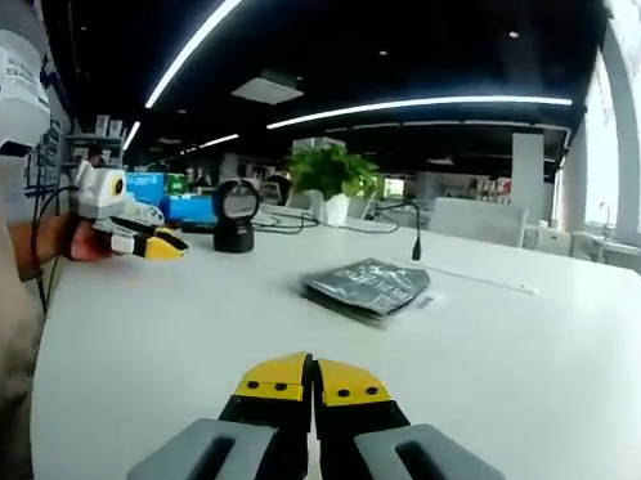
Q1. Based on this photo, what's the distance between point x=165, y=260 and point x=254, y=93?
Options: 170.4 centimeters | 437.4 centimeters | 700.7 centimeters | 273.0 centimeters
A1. 437.4 centimeters

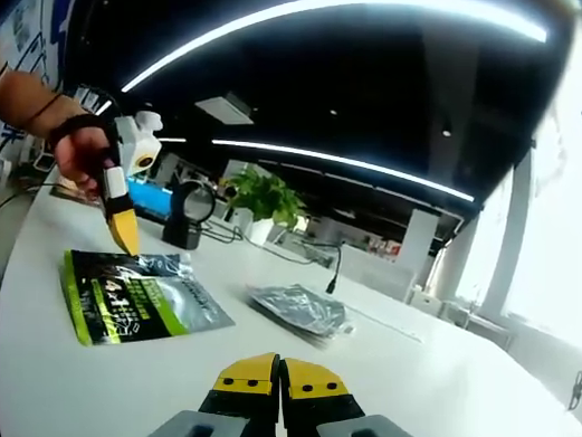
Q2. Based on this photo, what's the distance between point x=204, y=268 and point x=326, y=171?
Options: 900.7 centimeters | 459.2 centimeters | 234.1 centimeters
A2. 459.2 centimeters

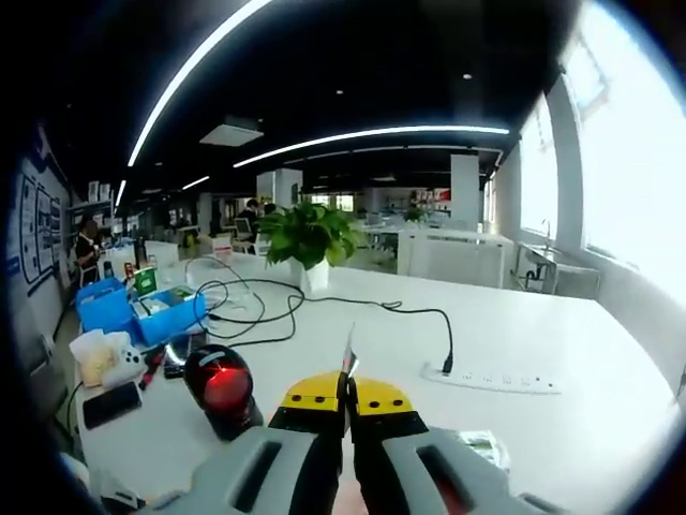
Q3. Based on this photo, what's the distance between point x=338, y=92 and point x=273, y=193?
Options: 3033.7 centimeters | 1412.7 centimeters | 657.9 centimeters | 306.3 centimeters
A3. 306.3 centimeters

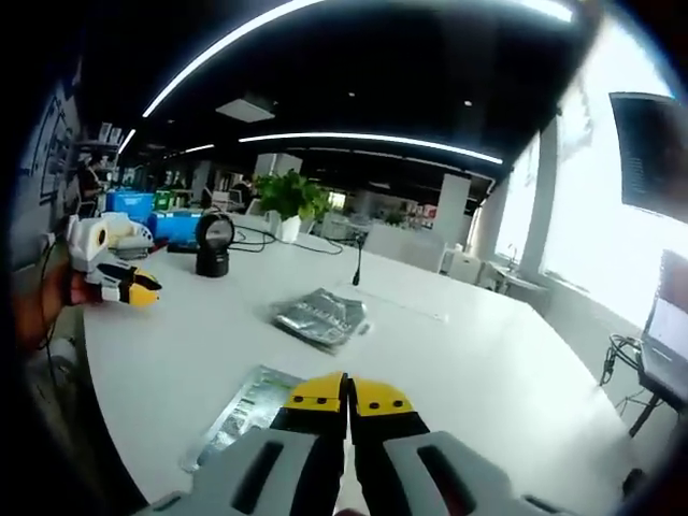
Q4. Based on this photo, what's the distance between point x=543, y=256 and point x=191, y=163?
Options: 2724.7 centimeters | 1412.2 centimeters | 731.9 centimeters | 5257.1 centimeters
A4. 731.9 centimeters

